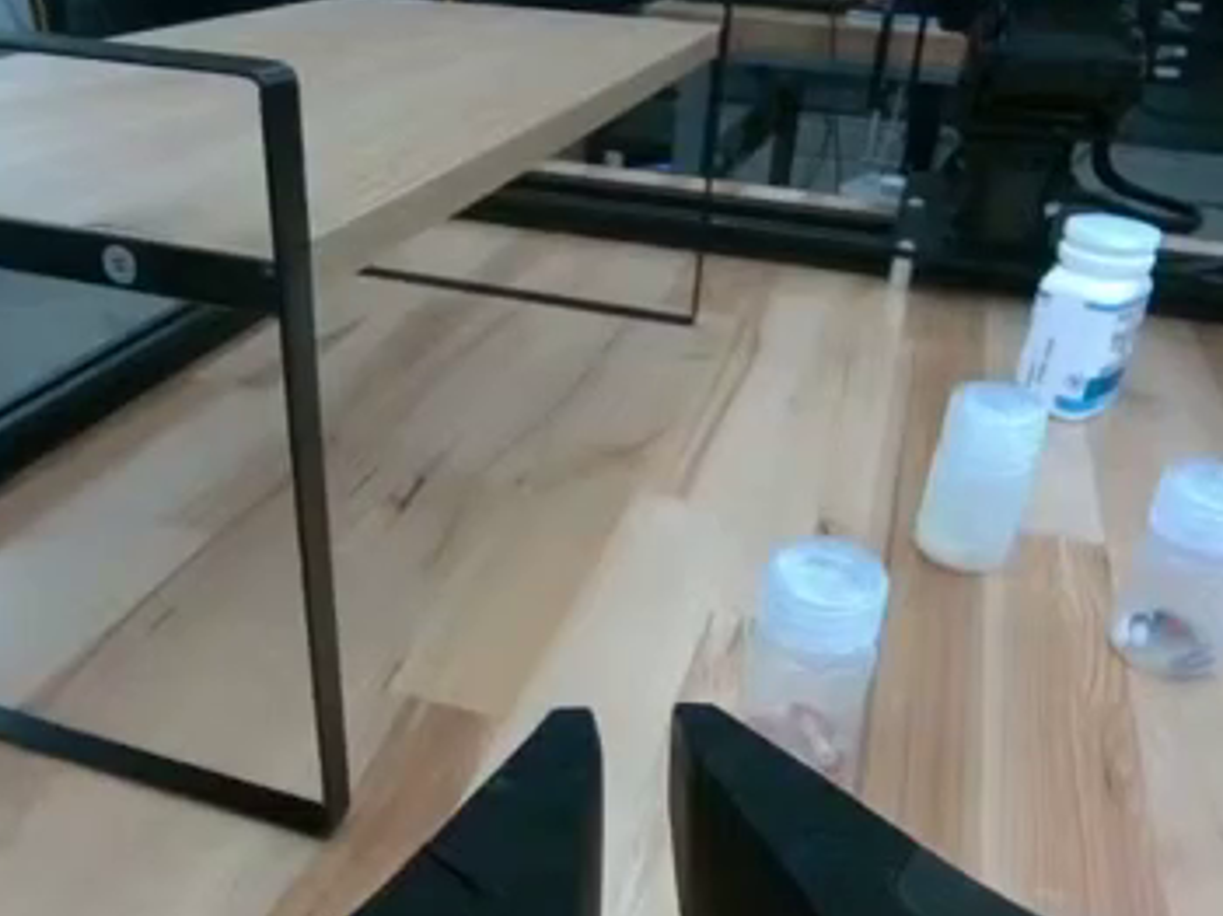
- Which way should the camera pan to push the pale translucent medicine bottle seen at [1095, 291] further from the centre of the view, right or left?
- left
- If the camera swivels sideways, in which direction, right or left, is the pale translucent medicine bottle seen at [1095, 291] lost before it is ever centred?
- left
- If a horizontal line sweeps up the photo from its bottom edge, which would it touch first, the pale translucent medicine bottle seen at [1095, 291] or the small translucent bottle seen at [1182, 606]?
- the small translucent bottle
